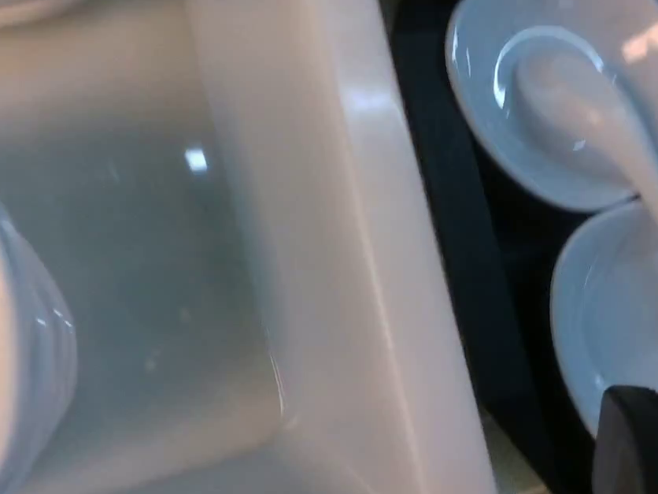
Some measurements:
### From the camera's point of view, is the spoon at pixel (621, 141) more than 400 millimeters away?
no

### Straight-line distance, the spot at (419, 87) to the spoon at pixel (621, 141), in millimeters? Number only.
103

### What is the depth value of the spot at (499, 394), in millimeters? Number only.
301

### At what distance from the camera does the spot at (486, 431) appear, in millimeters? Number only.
311

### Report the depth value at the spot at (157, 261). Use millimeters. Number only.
301

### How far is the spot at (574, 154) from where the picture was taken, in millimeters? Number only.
332

